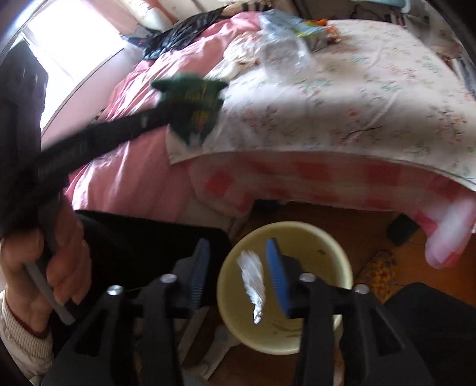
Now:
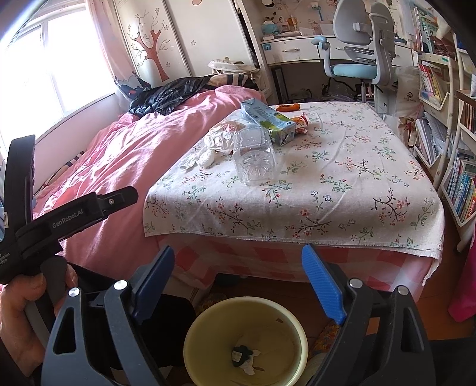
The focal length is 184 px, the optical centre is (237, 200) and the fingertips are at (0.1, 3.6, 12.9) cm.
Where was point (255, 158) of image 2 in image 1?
[285, 59]
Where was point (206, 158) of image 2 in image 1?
[229, 71]
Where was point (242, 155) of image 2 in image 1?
[270, 57]
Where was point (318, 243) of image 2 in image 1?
[368, 154]
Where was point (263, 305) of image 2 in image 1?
[303, 231]
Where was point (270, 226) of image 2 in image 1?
[311, 131]
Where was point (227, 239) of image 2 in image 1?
[262, 154]
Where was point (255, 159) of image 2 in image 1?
[285, 59]
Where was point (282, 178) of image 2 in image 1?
[320, 77]
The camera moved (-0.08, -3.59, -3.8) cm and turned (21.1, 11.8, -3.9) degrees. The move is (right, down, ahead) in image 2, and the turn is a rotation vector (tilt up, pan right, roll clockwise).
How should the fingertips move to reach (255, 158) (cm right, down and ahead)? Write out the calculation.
In image 1: (285, 59)
Lens distortion: too large to triangulate
Depth ≈ 25.3 cm
Right of the camera = (x − centre x) × depth ÷ focal length = (255 − 237) × 25.3 ÷ 184 = 2.5 cm
Down from the camera = (y − centre y) × depth ÷ focal length = (158 − 200) × 25.3 ÷ 184 = -5.8 cm
From the fingertips = (right, down, depth) − fingertips = (2.5, -5.8, 25.3) − (0.1, 3.6, 12.9) = (2.4, -9.4, 12.4) cm
Between the fingers? no
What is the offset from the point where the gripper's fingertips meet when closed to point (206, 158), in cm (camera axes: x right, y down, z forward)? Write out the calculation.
In image 1: (229, 71)
Lens distortion: too large to triangulate
Depth ≈ 35.2 cm
Right of the camera ≈ -6.1 cm
Down from the camera ≈ -8.2 cm
From the fingertips = (right, down, depth) − fingertips = (-6.1, -8.2, 35.2) − (0.1, 3.6, 12.9) = (-6.2, -11.8, 22.3) cm
Between the fingers? no
